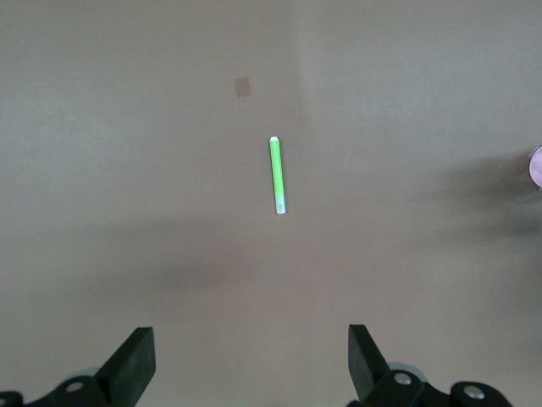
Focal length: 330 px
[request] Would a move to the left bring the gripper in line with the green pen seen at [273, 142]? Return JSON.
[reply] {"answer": false}
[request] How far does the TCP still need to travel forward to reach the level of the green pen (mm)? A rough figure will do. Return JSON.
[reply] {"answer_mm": 407}
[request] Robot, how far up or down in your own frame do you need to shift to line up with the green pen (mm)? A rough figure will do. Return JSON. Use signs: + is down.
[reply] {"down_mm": -137}
